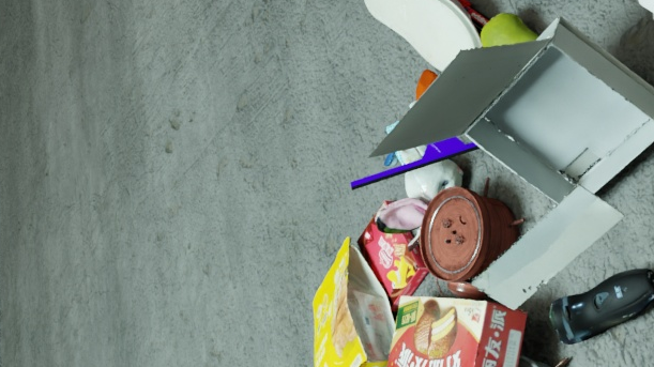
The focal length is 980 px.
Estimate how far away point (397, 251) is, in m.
1.38
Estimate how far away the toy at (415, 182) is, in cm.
132.6
